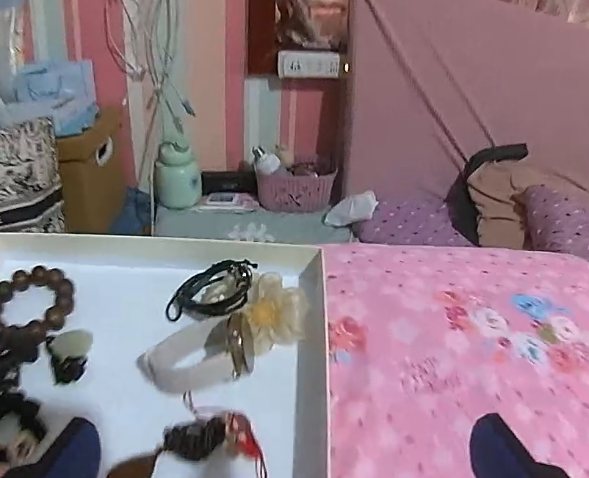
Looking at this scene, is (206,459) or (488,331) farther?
(488,331)

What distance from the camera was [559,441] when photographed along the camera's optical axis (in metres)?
0.260

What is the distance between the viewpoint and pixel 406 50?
0.943 metres

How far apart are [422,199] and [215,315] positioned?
83.9 cm

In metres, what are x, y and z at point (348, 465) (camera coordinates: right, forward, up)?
(0.035, 0.254, -0.140)

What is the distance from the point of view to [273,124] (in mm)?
1122

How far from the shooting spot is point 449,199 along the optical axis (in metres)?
1.080

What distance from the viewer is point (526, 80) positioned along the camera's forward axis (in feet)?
3.268

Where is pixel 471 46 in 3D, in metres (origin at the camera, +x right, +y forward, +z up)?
(0.419, 0.955, 0.468)

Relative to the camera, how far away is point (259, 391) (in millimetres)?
302

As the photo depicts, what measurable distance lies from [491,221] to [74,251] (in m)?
0.858

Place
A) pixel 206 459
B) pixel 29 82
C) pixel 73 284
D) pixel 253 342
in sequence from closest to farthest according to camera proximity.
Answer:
pixel 206 459 → pixel 253 342 → pixel 73 284 → pixel 29 82

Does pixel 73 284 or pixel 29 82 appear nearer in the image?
pixel 73 284

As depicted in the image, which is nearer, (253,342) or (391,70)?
(253,342)

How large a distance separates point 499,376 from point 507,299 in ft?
0.348

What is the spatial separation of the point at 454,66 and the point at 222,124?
0.580m

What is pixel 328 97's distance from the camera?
3.598 ft

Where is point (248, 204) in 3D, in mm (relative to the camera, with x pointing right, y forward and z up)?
(-113, 1116, 85)

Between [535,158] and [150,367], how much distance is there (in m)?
1.121

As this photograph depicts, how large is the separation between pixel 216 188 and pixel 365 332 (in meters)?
0.867

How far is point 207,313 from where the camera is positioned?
1.112ft

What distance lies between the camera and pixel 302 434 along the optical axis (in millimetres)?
272

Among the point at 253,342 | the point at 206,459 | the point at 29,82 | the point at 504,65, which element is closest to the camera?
the point at 206,459
